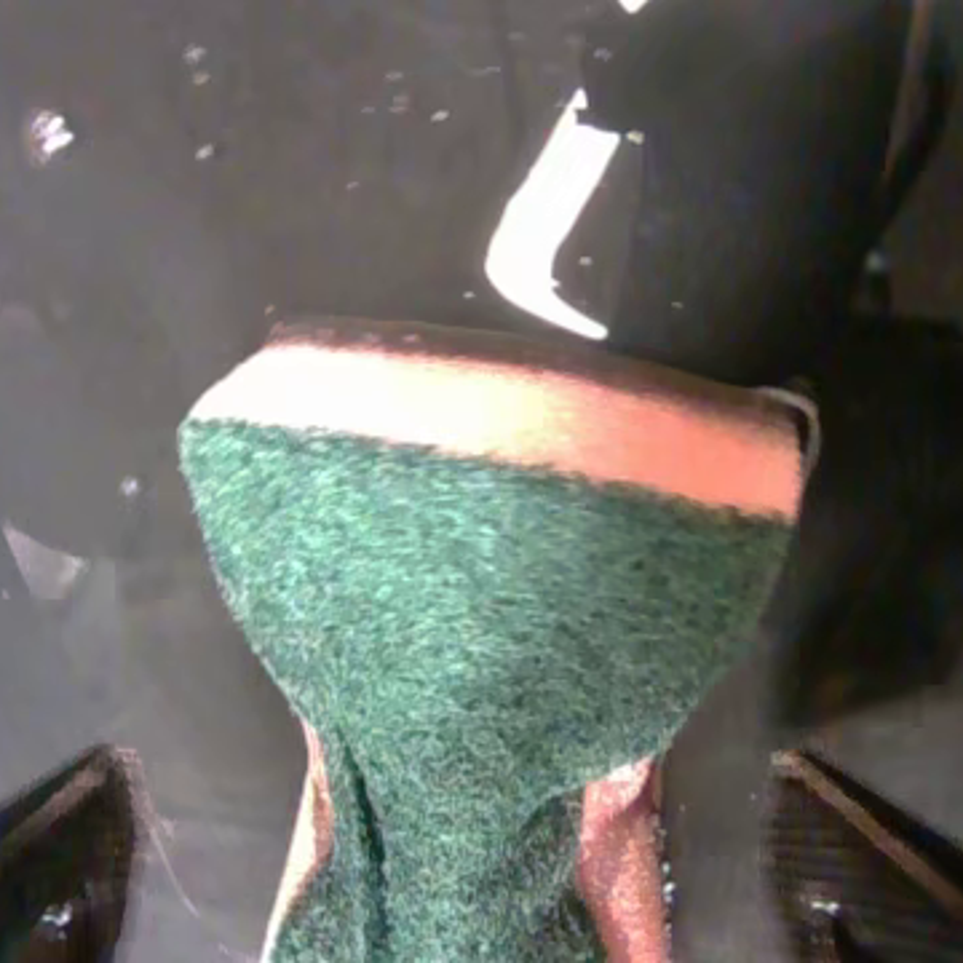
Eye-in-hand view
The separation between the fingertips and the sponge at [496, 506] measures 37 millimetres.
